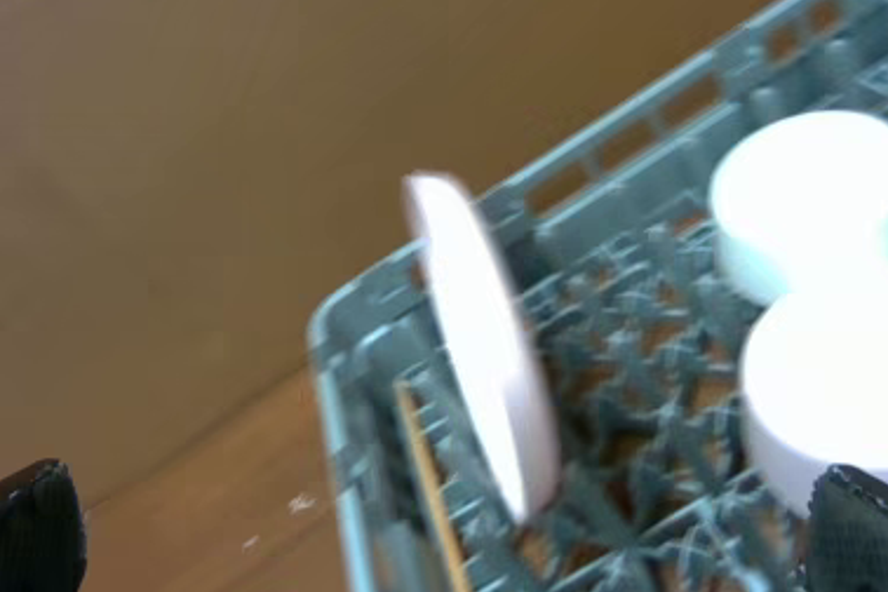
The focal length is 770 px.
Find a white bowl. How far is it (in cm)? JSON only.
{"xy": [473, 297], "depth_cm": 31.7}
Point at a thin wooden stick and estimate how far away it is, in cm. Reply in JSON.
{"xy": [452, 548], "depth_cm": 43.3}
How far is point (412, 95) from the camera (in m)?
0.571
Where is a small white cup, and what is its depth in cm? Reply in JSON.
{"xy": [828, 203], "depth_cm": 37.5}
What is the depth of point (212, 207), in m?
0.569
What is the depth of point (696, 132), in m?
0.520
